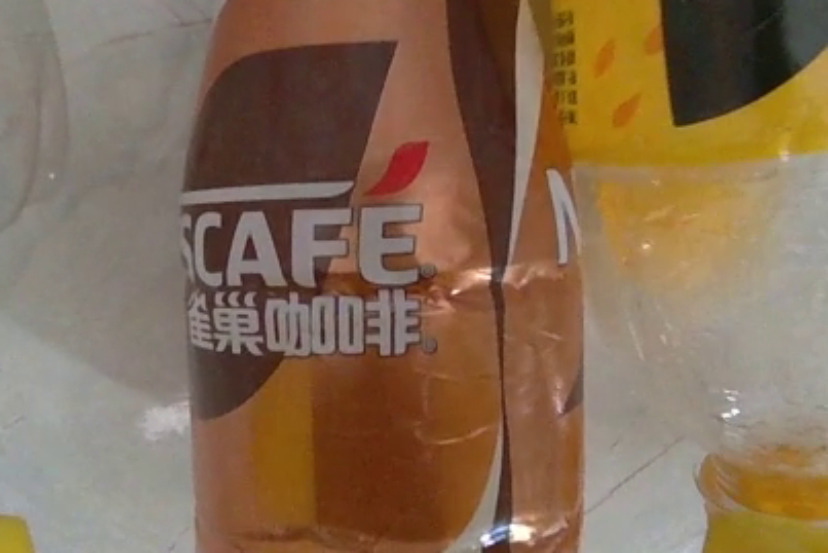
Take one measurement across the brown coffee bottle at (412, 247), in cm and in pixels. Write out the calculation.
True size ≈ 5.2 cm
Edge pixels: (181, 251), (574, 245)
Size in the image = √((574 - 181)² + (251 - 245)²) = 393 px
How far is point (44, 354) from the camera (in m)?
0.150
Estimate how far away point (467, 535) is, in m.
0.099
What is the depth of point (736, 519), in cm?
8.6
